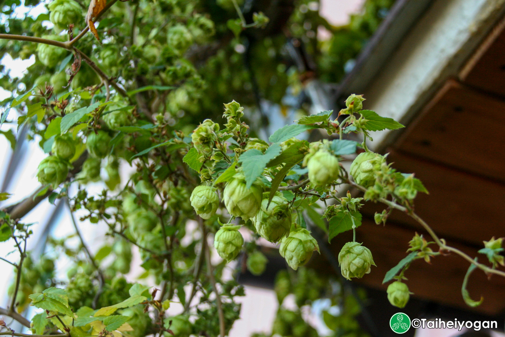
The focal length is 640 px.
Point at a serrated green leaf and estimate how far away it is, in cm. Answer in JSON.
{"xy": [465, 291], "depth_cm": 48.2}
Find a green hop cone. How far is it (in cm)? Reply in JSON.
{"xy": [273, 219], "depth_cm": 49.1}
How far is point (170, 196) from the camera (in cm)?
71.9
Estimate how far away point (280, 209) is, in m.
0.49
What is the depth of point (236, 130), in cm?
52.8
